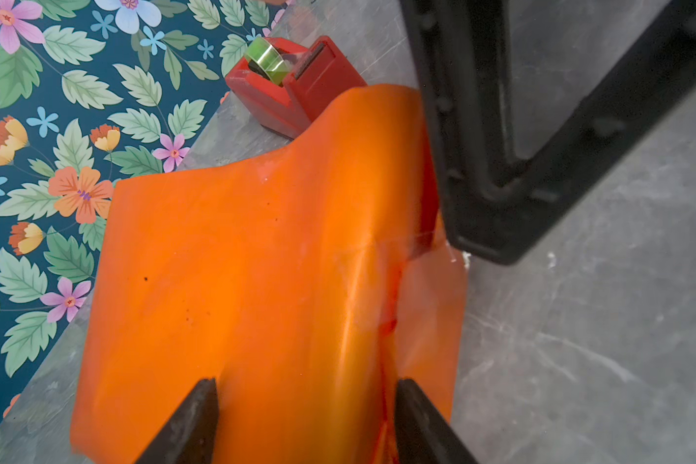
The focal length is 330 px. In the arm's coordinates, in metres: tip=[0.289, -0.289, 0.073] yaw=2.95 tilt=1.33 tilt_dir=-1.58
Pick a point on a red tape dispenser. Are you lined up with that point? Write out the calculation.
Red tape dispenser: at (286, 80)
Spot straight below the gripper: (312, 394)
Error right in the image ≈ -0.017 m
Error up in the image ≈ 0.203 m
Image right, in the arm's axes = (cos(yaw), sin(yaw)) = (cos(2.95), sin(2.95)) = (-0.982, 0.190)
Image up, in the arm's axes = (-sin(yaw), cos(yaw)) = (-0.190, -0.982)
Move = error right · image right + error up · image up = -0.017 · (-0.982, 0.190) + 0.203 · (-0.190, -0.982) = (-0.022, -0.203) m
Target = tip + move = (0.289, -0.289) + (-0.022, -0.203) = (0.267, -0.492) m
Distance to move = √((-0.022)² + (-0.203)²) = 0.204 m
Lined up (within 0.02 m)? 0.204 ≥ 0.02, so no
